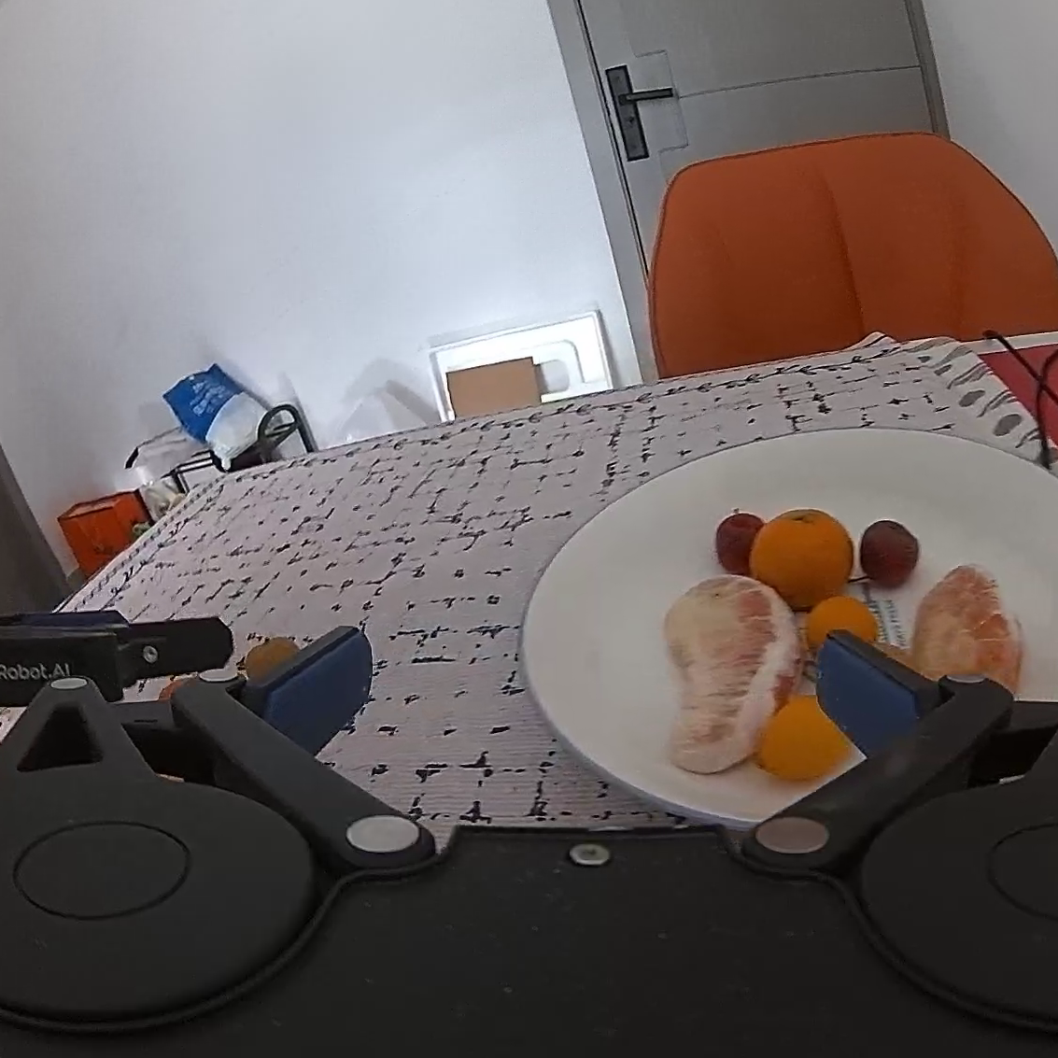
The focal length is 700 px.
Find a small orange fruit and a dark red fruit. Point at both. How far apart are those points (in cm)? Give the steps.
Small orange fruit: at (800, 552), depth ≈ 23.9 cm
Dark red fruit: at (888, 548), depth ≈ 24.0 cm
Gap in the image plane ≈ 3.5 cm
Depth gap = 24.0 - 23.9 = 0.1 cm
Straight-line distance = √(gap in the image plane² + depth gap²) = √(3.5² + 0.1²) = 3.5 cm
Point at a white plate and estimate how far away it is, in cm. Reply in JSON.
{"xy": [598, 666], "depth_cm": 22.8}
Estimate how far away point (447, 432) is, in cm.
54.6
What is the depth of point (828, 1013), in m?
0.035
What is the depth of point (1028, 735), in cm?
7.2
